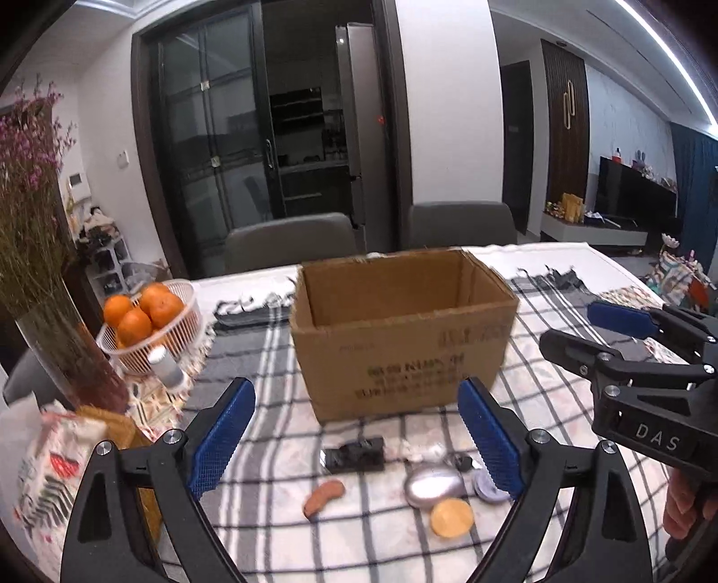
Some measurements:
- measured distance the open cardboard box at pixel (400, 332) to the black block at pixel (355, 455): 14 cm
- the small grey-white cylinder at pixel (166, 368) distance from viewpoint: 35 cm
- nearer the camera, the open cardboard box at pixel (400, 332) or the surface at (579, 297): the open cardboard box at pixel (400, 332)
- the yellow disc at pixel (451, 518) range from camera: 18 cm
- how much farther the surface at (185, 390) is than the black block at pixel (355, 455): 11 cm
